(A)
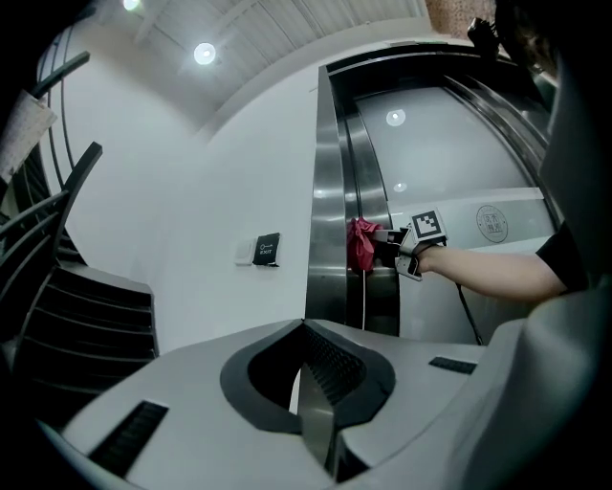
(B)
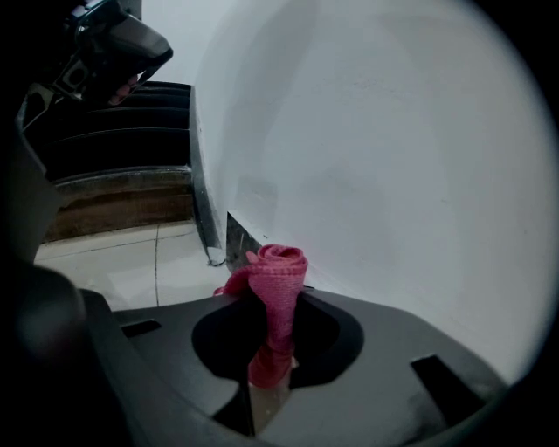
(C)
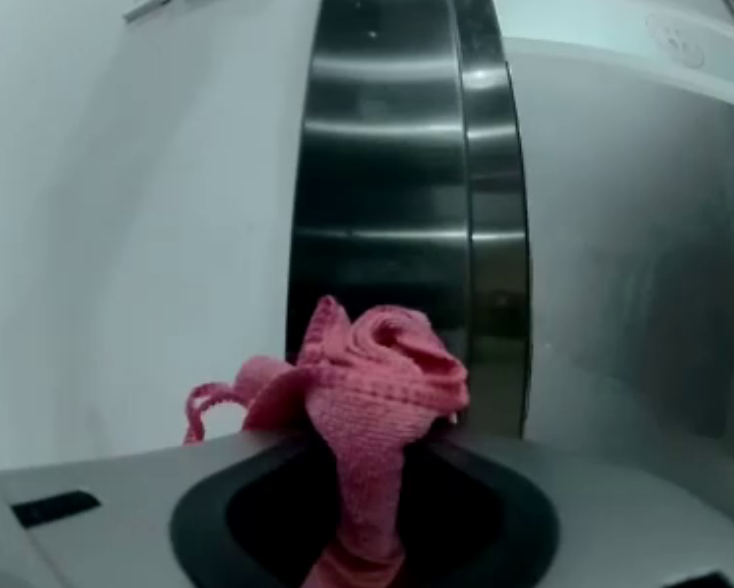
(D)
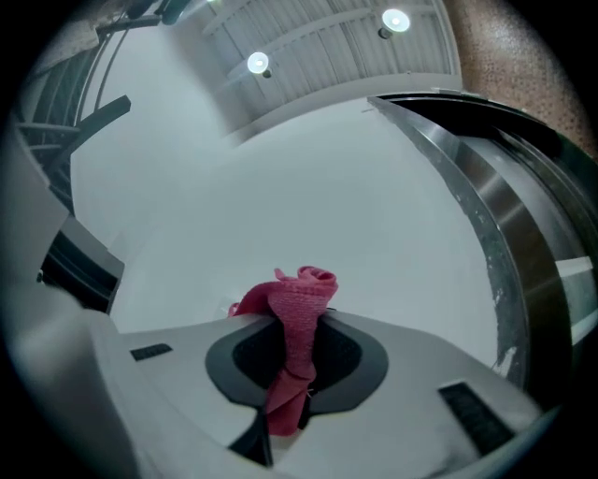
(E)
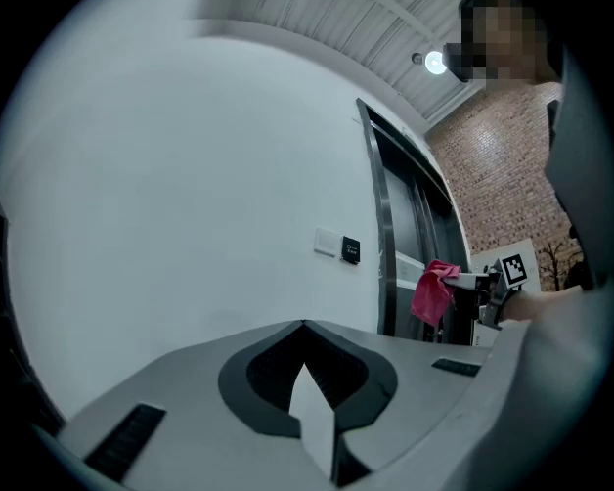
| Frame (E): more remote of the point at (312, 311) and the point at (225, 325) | the point at (312, 311) |
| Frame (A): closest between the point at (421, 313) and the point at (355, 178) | the point at (421, 313) |
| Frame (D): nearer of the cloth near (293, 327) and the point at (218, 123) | the cloth near (293, 327) |
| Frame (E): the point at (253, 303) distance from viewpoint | 34.8 cm |
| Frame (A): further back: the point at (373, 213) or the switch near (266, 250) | the point at (373, 213) |
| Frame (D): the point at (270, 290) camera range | 8.6 cm |
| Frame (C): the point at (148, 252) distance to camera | 19.1 cm |
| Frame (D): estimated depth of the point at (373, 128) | 37.7 cm |
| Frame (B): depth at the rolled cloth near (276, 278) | 8.2 cm |
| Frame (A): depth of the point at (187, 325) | 51.4 cm |
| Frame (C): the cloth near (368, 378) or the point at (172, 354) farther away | the point at (172, 354) |
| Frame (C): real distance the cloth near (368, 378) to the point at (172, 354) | 16.7 cm |
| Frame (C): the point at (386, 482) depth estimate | 8.8 cm |
